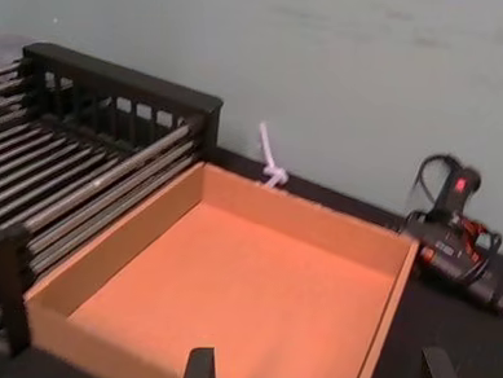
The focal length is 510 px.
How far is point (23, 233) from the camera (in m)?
0.281
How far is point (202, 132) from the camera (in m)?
0.441
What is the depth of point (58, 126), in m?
0.515
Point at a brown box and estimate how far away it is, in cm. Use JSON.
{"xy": [238, 267], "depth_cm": 40.4}
